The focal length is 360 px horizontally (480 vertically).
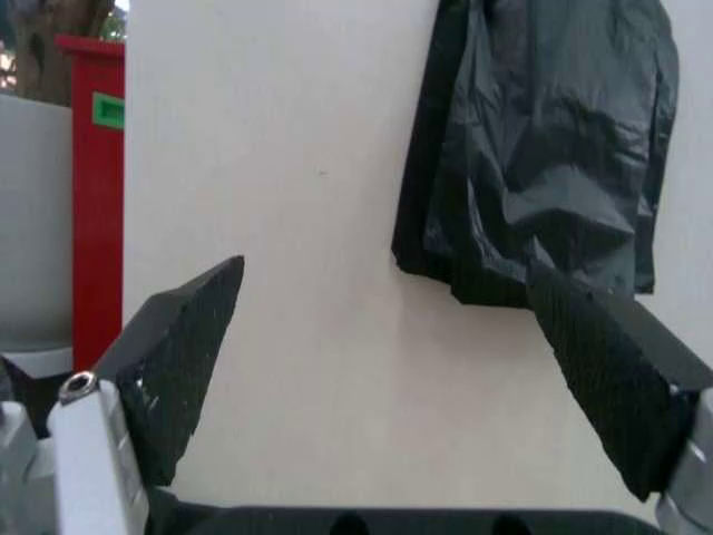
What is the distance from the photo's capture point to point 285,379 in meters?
0.57

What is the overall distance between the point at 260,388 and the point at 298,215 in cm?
21.6

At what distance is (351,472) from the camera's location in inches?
23.86

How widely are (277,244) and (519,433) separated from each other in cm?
45.7

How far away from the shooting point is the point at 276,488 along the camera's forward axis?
1.990 ft

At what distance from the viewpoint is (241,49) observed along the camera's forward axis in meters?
0.48

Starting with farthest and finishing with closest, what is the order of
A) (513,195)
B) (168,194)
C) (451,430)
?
(451,430) > (168,194) > (513,195)

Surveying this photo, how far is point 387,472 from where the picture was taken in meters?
0.61

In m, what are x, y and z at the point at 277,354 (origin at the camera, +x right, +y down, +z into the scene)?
(-0.122, 0.096, 0.562)

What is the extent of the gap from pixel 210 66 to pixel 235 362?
323mm

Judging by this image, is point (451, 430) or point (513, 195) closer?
point (513, 195)

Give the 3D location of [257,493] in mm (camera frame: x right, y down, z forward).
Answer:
(-166, 278, 606)

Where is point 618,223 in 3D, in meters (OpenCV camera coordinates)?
(0.335, -0.047, 0.463)

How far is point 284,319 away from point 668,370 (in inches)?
20.12

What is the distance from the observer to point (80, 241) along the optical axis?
25.44 inches

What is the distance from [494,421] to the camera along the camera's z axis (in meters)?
0.60

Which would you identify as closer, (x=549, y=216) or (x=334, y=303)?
(x=549, y=216)

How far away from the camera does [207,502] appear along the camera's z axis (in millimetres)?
601

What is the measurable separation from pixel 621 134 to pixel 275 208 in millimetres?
456

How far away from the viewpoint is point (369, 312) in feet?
1.82

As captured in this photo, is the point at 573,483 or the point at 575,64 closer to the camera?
the point at 575,64

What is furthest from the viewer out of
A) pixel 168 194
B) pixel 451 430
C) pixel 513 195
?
pixel 451 430

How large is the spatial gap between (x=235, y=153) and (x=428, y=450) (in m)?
0.46
